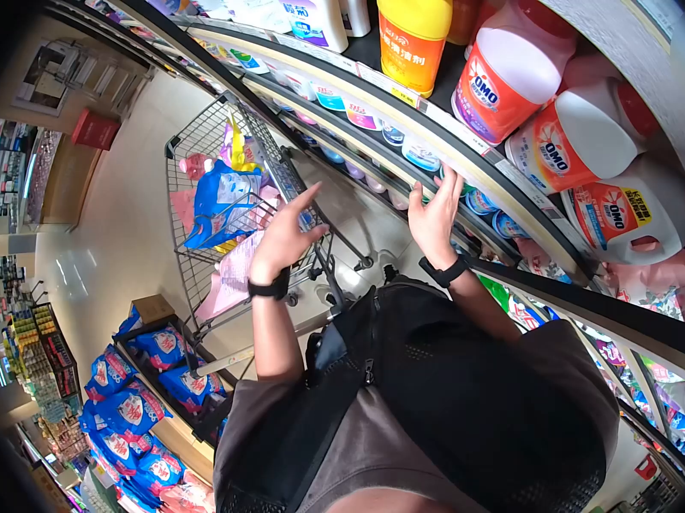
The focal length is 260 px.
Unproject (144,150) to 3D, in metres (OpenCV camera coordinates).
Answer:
(-1.784, -0.917, 1.699)

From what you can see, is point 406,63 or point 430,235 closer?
point 406,63

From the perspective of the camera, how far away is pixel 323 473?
172mm

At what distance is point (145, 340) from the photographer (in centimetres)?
136.2

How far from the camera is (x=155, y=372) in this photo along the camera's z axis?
1258 millimetres

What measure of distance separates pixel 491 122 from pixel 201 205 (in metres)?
0.68

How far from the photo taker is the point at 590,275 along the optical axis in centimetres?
27.2

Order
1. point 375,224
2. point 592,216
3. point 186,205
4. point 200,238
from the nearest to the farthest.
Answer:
point 592,216, point 200,238, point 186,205, point 375,224

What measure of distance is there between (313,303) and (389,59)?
135.3 cm

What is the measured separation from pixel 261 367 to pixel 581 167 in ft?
1.66

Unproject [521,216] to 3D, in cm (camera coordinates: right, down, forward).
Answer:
(24.0, -5.4, 29.3)

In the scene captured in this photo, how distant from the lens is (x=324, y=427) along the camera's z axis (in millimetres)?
225

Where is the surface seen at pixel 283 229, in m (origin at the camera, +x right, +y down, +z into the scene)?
(-0.089, -0.041, 0.387)

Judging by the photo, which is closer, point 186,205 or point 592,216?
point 592,216

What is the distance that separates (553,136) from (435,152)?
168 mm

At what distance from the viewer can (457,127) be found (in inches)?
11.07

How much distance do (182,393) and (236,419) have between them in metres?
1.49

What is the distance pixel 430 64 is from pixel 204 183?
1.992 ft

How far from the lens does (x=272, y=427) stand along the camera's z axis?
261mm

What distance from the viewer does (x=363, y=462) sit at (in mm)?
157

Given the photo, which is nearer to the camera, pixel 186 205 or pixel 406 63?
pixel 406 63

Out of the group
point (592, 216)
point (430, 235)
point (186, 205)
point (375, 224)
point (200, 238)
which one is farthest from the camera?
point (375, 224)

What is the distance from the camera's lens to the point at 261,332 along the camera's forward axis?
1.279ft
